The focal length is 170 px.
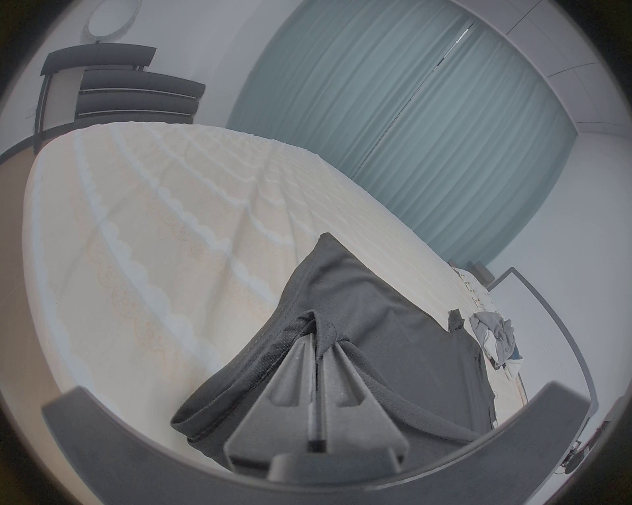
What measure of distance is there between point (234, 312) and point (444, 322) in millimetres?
476

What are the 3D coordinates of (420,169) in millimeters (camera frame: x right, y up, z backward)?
(927, 728, -1259)

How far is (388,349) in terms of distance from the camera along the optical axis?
17.6 centimetres

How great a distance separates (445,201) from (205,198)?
1780mm

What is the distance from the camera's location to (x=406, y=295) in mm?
323

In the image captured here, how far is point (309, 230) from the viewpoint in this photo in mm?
281

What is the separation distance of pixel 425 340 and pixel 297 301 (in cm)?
22.9

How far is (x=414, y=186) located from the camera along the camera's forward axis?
52.75 inches

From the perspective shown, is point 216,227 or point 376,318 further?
point 376,318

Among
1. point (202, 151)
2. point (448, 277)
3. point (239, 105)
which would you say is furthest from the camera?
point (239, 105)

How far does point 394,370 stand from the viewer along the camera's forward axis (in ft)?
0.515

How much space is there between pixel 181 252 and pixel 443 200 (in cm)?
181.0

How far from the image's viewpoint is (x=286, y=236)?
22.9cm

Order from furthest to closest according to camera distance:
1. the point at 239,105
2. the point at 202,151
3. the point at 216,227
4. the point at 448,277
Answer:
the point at 239,105
the point at 448,277
the point at 202,151
the point at 216,227

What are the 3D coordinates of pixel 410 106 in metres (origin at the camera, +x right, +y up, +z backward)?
(0.815, 1.242, -1.047)

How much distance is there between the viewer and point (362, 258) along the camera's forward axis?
1.057ft

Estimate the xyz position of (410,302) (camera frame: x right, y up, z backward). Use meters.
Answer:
(0.182, -0.094, -0.293)

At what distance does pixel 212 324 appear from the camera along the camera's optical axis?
107mm

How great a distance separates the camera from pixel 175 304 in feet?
0.323

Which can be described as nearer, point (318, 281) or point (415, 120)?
point (318, 281)

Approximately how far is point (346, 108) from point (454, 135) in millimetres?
974

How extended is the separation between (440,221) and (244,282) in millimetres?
1796

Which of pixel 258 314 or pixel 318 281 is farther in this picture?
pixel 318 281
